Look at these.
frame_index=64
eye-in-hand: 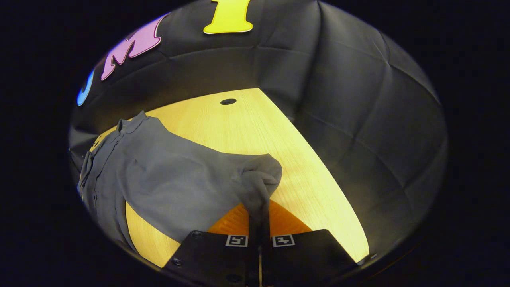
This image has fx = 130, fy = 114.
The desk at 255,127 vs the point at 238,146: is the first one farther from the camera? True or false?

true

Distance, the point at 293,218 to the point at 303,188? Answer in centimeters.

~7 cm

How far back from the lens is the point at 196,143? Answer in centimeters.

~21 cm

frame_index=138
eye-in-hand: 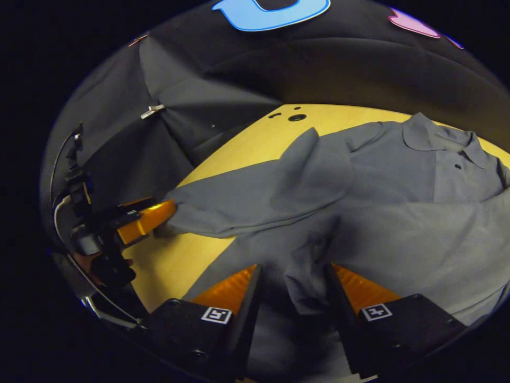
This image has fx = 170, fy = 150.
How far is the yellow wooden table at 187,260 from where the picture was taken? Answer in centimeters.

~23 cm

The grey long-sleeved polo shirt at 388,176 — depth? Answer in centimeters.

~19 cm

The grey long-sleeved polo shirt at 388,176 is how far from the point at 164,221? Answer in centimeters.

~38 cm

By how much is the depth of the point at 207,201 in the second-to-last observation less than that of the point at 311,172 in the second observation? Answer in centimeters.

11 cm

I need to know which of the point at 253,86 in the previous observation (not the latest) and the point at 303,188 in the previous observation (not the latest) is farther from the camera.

the point at 253,86 in the previous observation (not the latest)

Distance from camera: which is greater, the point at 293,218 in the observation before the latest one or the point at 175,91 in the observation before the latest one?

the point at 175,91 in the observation before the latest one

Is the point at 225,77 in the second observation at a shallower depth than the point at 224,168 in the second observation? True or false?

false

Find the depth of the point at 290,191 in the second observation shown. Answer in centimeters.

~24 cm

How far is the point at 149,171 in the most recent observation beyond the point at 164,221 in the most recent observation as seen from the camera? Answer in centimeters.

~44 cm

